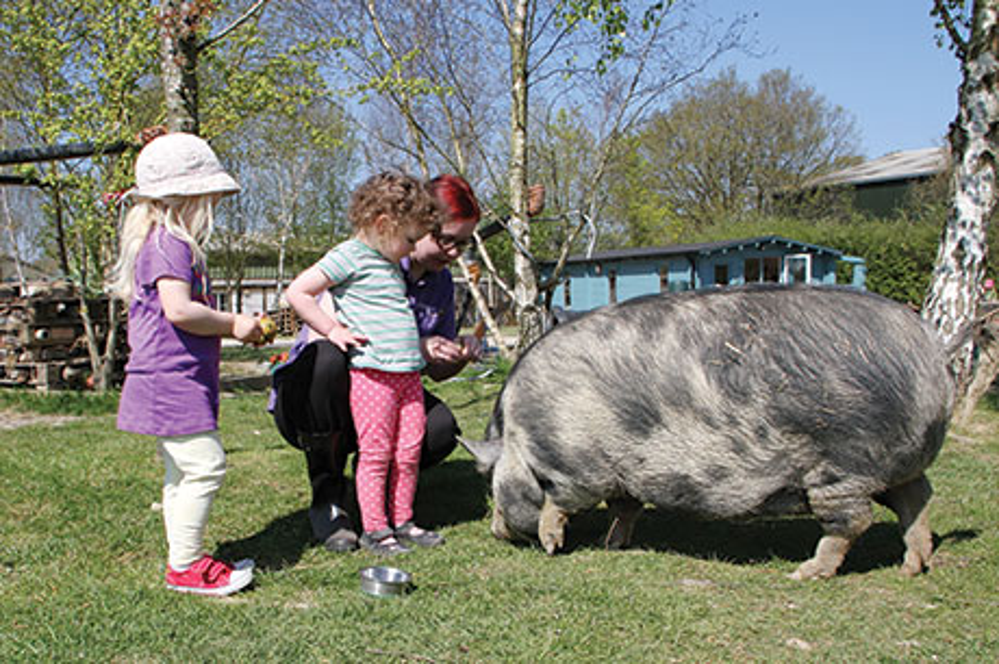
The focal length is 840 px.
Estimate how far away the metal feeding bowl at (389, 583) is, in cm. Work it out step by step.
Opposite edges: (360, 581), (412, 581)
Actual span ≈ 20.7 cm
Span in pixels = 412 - 360 = 52 px
Distance = focal length · actual span / span in pixels = 840 · 20.7 / 52 = 334.4 cm
